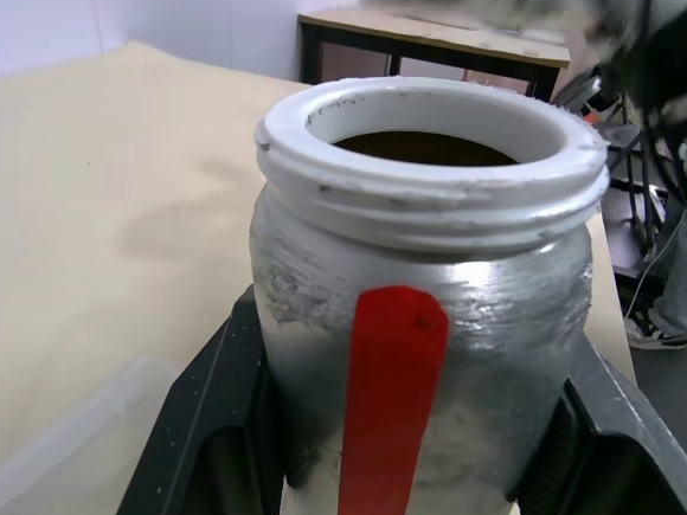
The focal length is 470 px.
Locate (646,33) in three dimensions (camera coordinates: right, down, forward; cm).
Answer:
(15.5, -11.5, 23.2)

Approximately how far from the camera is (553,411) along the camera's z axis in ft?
0.205

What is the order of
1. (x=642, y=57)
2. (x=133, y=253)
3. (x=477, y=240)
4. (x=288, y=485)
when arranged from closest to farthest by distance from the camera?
1. (x=477, y=240)
2. (x=288, y=485)
3. (x=642, y=57)
4. (x=133, y=253)

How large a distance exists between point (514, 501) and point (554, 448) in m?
0.014

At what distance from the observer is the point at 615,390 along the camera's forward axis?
6.2 centimetres

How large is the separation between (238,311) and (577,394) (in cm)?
5.0

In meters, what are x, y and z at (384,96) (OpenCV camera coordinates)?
(0.006, -0.023, 0.067)

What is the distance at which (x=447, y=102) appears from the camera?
0.223 ft

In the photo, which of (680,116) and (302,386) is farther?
(680,116)

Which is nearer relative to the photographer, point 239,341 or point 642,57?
point 239,341

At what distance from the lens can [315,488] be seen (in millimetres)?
67

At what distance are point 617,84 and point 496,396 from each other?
28.0 centimetres

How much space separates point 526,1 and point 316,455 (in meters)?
0.229

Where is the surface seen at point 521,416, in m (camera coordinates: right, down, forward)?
(0.022, 0.020, 0.058)

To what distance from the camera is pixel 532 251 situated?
0.054 meters

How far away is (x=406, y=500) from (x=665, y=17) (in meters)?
0.269

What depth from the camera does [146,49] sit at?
833 millimetres

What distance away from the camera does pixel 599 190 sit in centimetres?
5.7

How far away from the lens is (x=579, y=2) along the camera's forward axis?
0.220 meters

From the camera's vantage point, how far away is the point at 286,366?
0.062 meters

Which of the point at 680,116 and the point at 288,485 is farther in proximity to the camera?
the point at 680,116

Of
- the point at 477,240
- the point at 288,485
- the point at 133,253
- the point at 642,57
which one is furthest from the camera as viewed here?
the point at 133,253
